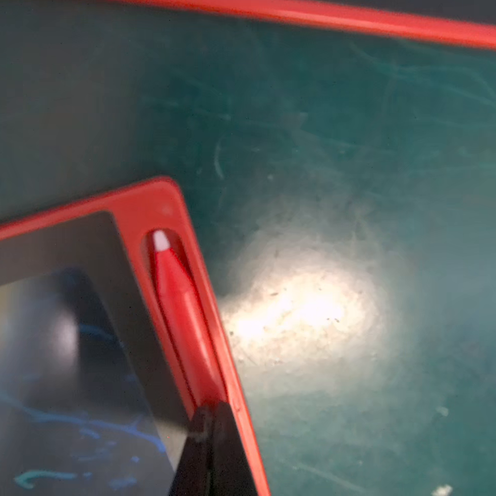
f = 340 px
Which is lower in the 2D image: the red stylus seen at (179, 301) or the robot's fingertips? The robot's fingertips.
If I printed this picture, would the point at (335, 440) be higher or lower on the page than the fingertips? Lower.
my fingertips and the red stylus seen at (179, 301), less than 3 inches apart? Yes.
